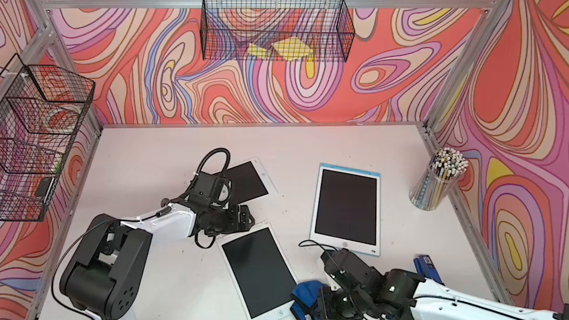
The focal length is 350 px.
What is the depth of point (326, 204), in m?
1.022
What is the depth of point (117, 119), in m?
1.255
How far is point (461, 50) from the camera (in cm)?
104.7
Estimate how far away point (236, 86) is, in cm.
115.2
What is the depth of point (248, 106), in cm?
121.5
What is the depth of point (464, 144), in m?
1.087
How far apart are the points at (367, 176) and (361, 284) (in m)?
0.521
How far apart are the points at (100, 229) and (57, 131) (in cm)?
44.0
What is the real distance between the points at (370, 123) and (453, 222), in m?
0.433
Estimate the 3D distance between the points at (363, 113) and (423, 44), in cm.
29.7
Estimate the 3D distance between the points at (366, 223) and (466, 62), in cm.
57.4
